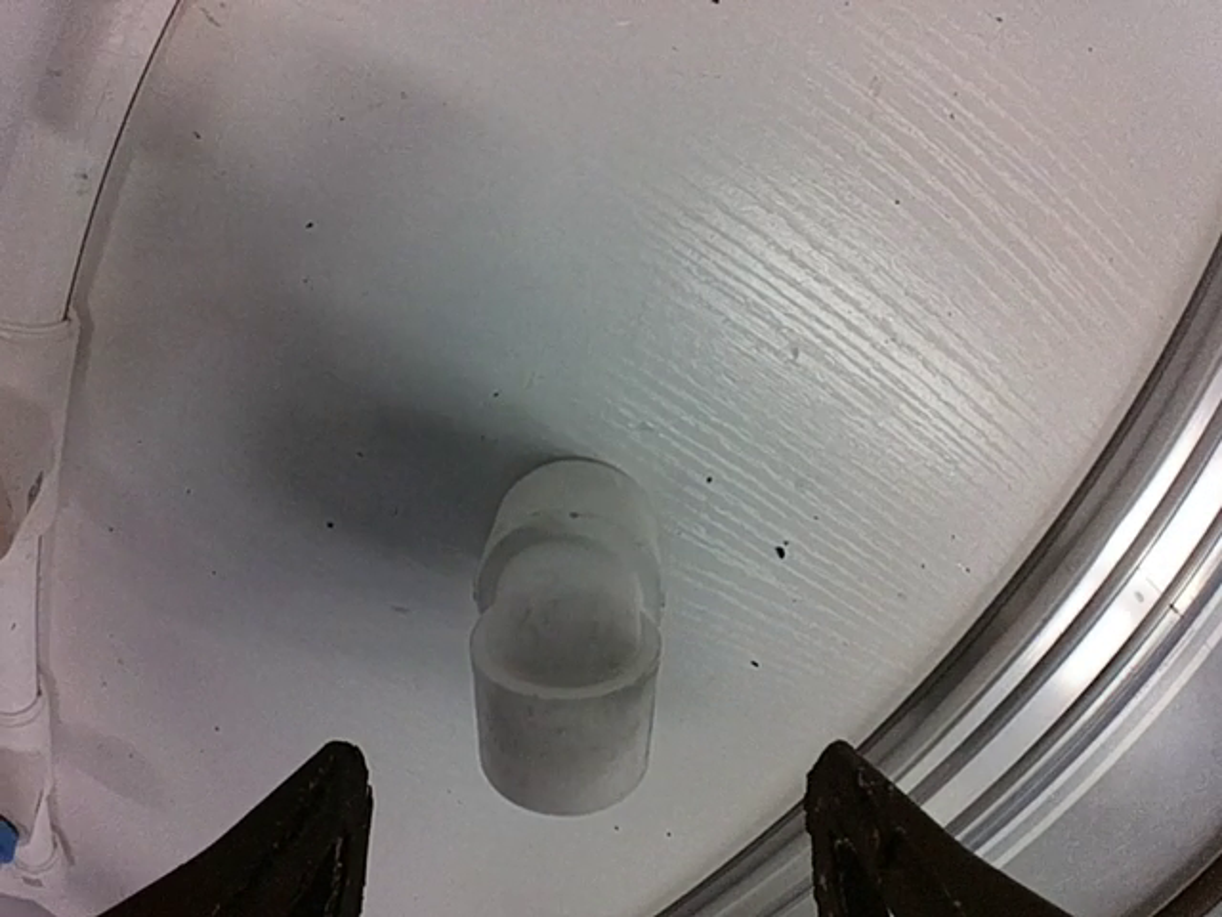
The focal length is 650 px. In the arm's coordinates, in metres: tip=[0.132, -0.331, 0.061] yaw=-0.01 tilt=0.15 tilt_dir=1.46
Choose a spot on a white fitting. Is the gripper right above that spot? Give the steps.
White fitting: pixel (566, 639)
Where the gripper would land: (595, 747)
Error right in the image ≈ -0.004 m
Error up in the image ≈ 0.018 m
Image right, in the arm's axes = (cos(yaw), sin(yaw)) = (cos(-0.01), sin(-0.01)) = (1.000, -0.010)
Image up, in the arm's axes = (-sin(yaw), cos(yaw)) = (0.010, 1.000)
Move = error right · image right + error up · image up = -0.004 · (1.000, -0.010) + 0.018 · (0.010, 1.000) = (-0.004, 0.018) m
Goal = tip + move = (0.132, -0.331) + (-0.004, 0.018) = (0.128, -0.313) m
Distance to move = √((-0.004)² + 0.018²) = 0.018 m
Lined up (within 0.02 m)? 0.018 < 0.02, so yes
